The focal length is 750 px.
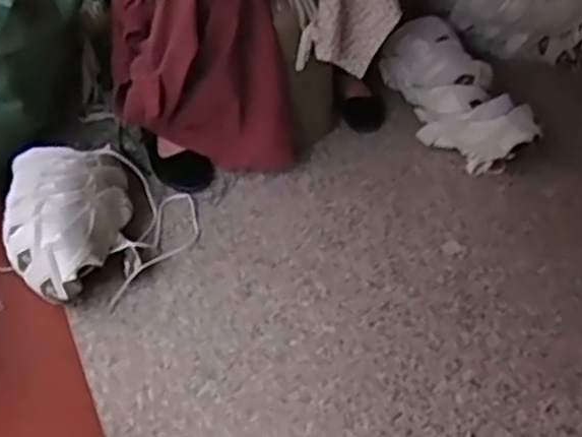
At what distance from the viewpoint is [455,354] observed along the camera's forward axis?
110.0cm

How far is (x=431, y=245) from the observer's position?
1282 mm

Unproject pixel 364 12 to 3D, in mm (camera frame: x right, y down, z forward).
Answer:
(132, -370, 1352)

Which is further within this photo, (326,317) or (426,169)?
(426,169)

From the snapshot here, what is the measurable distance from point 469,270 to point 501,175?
0.287 metres

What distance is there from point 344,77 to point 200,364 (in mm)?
703

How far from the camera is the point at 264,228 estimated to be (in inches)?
52.28

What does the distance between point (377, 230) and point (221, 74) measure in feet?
1.258

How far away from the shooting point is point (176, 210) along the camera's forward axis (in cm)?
140.1

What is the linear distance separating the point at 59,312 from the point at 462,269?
64.7 cm

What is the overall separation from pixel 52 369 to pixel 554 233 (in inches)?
33.81

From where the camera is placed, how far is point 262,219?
1349 mm

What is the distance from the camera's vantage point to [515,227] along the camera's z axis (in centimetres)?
133.6

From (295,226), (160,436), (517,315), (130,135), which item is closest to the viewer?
(160,436)

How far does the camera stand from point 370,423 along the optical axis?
3.349 ft

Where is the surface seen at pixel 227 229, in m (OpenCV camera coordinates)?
(-0.112, 0.019, 1.332)

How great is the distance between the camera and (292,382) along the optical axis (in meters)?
1.077

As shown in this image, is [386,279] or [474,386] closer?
[474,386]

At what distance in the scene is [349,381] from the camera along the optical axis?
42.04 inches

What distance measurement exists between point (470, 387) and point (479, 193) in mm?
449

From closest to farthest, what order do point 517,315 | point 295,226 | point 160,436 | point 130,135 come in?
point 160,436 < point 517,315 < point 295,226 < point 130,135

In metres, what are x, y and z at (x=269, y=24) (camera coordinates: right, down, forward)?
(-0.037, -0.339, 1.323)

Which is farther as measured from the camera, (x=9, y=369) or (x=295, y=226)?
(x=295, y=226)
